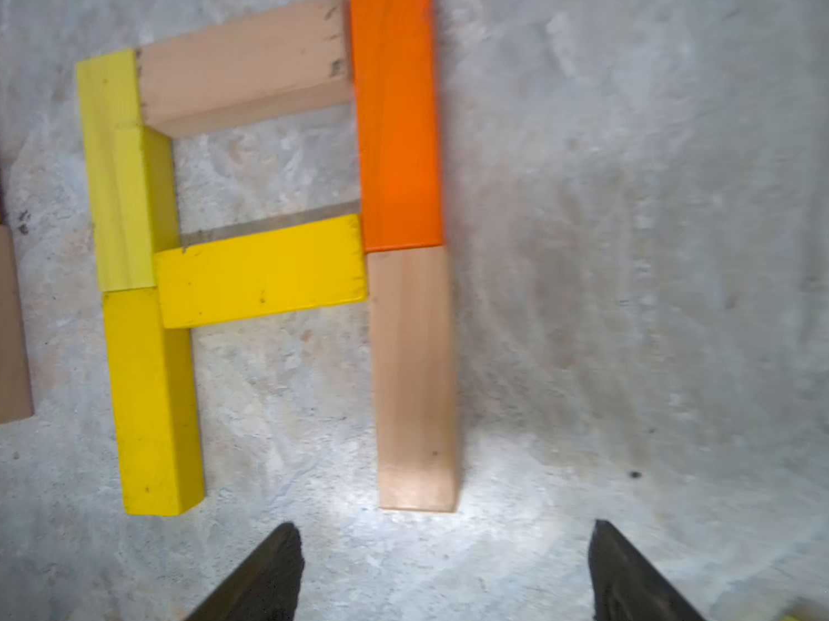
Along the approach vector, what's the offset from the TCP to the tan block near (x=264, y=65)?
10.5 centimeters.

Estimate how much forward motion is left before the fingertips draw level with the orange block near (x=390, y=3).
10.2 centimeters.

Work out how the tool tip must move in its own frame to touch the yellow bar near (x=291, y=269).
Left: 5.9 centimeters; up: 4.1 centimeters; forward: 7.5 centimeters.

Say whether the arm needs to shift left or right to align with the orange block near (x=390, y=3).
Left.

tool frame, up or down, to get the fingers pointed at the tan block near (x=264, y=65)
Up.

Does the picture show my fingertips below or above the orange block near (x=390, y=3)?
Below.

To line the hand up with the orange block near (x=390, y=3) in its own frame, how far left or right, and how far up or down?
Left: 1.9 centimeters; up: 12.4 centimeters.

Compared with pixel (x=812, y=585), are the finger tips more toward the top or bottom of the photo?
Top.

